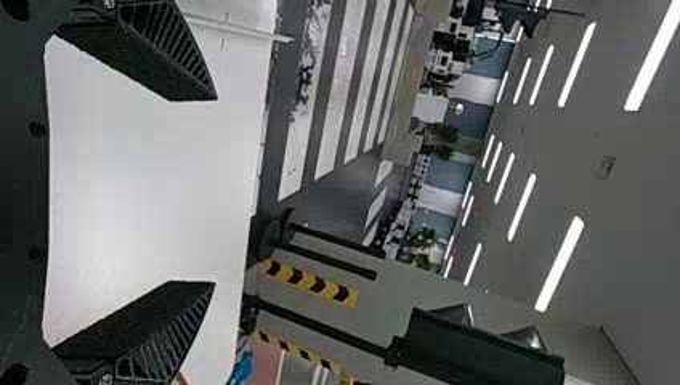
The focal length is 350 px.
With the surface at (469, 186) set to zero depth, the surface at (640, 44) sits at -10.94 m.
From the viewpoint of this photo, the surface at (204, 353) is 0.70 m away.
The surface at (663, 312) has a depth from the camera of 2.22 m.
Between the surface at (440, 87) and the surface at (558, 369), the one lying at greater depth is the surface at (440, 87).
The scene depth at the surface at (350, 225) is 5.84 m.
